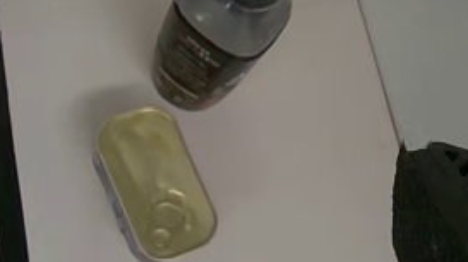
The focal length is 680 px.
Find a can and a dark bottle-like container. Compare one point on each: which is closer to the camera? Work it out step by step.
Can: at (146, 168), depth ~ 44.2 cm
Dark bottle-like container: at (230, 11), depth ~ 39.2 cm
Depths: 39.2 < 44.2
Closer to the camera: dark bottle-like container
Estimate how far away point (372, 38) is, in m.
0.576
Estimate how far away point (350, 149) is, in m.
0.541
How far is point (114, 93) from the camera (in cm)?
50.2
